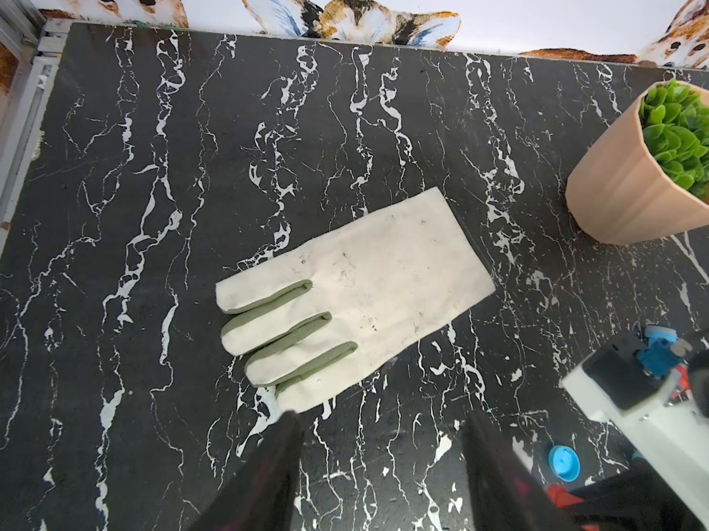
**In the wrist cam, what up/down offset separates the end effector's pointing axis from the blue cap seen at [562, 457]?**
Go 21.2 cm down.

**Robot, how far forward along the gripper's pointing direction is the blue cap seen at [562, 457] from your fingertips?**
Something like 12.1 cm.

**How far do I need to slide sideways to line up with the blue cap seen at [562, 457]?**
Approximately 16.6 cm to the right.

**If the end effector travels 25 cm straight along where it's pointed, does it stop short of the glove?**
no

